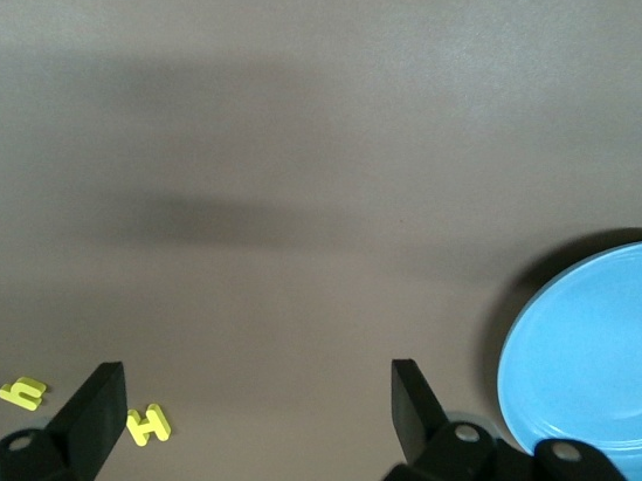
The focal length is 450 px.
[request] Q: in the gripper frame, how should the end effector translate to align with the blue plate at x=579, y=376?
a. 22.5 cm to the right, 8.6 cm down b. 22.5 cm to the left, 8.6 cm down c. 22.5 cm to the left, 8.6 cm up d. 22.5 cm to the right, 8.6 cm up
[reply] a
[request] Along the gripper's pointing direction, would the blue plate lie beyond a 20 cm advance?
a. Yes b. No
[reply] b
